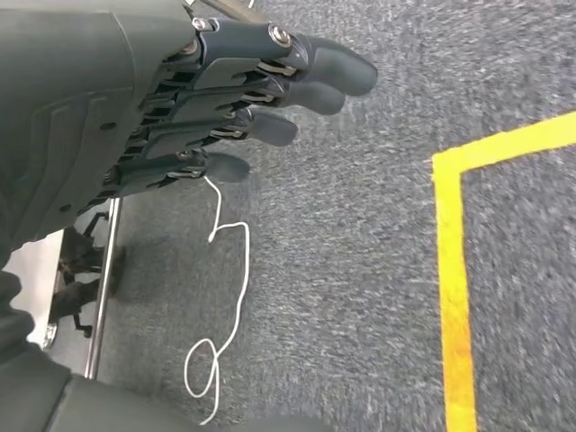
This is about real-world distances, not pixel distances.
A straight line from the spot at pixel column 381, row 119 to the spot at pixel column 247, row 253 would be 44 cm long.
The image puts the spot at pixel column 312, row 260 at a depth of 79 cm.
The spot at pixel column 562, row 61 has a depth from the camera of 53 cm.
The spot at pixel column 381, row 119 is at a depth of 73 cm.
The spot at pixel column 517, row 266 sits 52 cm from the camera.
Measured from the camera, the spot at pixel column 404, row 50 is 72 cm away.
